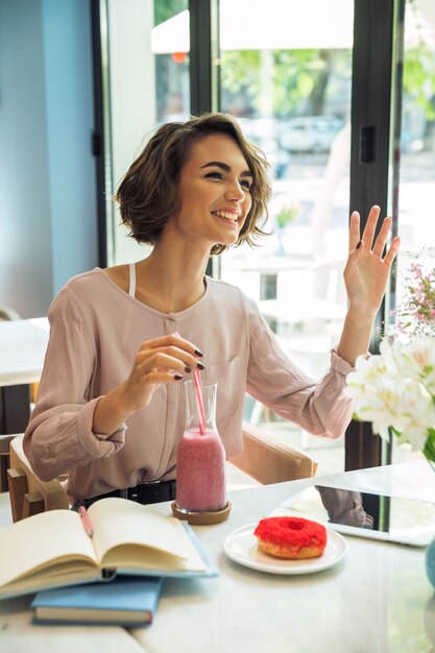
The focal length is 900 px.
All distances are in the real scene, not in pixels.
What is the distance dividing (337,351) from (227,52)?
1935 millimetres

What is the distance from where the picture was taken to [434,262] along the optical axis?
2.23 meters

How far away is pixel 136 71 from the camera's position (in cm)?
411

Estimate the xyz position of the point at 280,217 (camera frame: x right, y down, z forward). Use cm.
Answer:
(23, -40, 329)

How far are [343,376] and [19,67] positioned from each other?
10.4ft

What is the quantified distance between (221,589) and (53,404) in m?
0.61

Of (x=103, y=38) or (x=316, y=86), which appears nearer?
(x=316, y=86)

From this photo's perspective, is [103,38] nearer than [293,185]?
No

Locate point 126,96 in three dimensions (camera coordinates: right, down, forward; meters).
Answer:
(-0.42, -1.08, 4.22)

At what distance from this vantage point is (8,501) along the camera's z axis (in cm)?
225

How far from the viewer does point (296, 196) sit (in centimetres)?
324

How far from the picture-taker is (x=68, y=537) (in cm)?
116

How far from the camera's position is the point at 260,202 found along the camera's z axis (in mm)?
1990

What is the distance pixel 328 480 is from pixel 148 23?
2892 mm

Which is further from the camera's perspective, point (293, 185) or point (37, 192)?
point (37, 192)

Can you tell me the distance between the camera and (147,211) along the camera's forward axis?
6.13ft

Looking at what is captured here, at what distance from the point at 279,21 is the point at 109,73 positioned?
1.37 m

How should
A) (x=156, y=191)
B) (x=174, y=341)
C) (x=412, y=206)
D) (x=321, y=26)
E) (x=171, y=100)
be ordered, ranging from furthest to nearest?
1. (x=171, y=100)
2. (x=321, y=26)
3. (x=412, y=206)
4. (x=156, y=191)
5. (x=174, y=341)

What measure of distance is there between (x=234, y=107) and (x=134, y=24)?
0.94m

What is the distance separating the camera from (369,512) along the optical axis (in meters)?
1.41

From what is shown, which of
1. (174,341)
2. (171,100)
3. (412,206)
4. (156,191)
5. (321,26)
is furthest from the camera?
(171,100)

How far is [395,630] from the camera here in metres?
1.05

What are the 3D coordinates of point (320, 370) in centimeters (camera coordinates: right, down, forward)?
(36, 15, 315)
